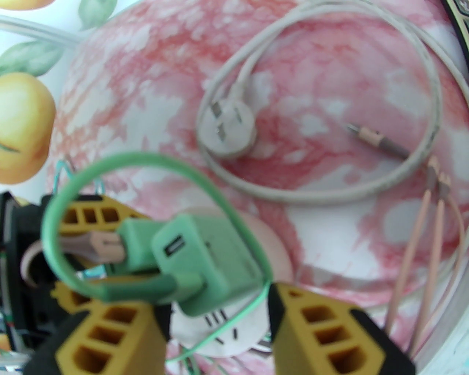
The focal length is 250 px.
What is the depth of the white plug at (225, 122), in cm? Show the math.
Physical size ≈ 3.8 cm
Endpoints: (222, 99), (231, 158)
Size in the image = √((231 − 222)² + (158 − 99)²) = 60 px
Distance = focal length × physical size ÷ size in the image = 250 × 3.8 ÷ 60 = 15.8 cm
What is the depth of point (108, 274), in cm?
11.5
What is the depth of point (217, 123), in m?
0.148
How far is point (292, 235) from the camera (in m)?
0.140
